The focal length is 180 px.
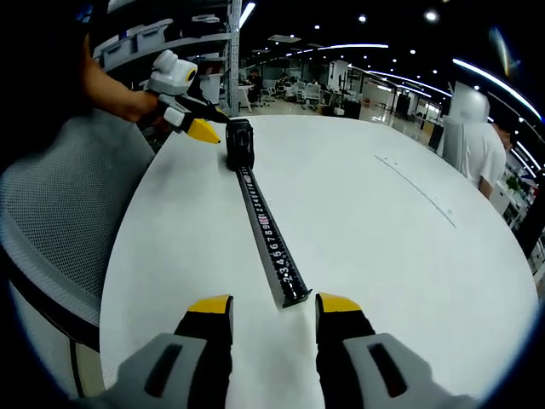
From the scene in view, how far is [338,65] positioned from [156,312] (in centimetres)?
639.4

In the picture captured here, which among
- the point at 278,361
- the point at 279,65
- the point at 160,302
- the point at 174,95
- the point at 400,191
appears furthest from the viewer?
the point at 279,65

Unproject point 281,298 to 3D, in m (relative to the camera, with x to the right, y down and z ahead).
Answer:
(0.005, 0.079, 0.149)

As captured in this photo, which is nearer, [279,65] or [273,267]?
[273,267]

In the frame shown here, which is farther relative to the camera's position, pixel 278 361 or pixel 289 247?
pixel 289 247

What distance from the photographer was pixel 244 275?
0.544ft

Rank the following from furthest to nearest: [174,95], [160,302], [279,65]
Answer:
1. [279,65]
2. [174,95]
3. [160,302]

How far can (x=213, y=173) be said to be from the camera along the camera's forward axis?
0.307 m

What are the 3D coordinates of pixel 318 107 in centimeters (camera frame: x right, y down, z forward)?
(109.2, -265.8, 401.0)

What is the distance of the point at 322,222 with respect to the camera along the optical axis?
22.6cm

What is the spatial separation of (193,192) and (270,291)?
19.4cm

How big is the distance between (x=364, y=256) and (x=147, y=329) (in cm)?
24.2

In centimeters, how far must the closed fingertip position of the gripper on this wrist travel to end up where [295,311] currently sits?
3.4

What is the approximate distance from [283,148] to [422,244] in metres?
0.344

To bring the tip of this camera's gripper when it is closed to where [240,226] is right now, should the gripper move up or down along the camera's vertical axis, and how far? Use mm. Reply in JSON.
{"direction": "up", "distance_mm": 43}

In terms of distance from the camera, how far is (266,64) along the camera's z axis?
4.347 m

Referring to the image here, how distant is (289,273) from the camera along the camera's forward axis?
6.06 inches

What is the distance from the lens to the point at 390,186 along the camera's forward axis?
0.310 m

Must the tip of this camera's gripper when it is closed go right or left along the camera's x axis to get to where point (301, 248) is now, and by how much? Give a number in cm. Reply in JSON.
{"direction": "right", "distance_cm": 2.5}

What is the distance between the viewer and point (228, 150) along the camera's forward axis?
0.315m

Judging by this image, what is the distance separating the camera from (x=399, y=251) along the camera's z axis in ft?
0.624

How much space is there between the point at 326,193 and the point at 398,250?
5.52 inches

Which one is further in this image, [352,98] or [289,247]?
[352,98]

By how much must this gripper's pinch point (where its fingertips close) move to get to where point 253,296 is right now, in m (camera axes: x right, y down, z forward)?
(-0.024, 0.016, 0.025)

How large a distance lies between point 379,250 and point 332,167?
0.673 ft

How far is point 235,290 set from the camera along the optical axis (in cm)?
15.4

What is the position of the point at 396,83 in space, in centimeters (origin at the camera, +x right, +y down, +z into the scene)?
(380.4, -400.4, 363.0)
